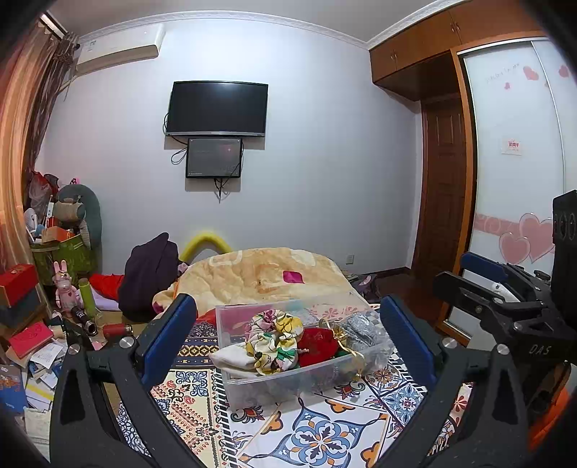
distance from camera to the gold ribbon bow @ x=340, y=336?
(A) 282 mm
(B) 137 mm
A
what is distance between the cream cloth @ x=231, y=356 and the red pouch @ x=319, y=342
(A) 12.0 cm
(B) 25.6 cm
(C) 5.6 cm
A
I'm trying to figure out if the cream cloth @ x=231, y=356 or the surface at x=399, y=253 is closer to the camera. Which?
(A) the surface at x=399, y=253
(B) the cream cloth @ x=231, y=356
B
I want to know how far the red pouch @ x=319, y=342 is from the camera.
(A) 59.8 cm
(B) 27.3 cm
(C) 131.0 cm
B
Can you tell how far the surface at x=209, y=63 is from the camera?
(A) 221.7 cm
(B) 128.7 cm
B
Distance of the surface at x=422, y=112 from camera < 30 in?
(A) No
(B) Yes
A
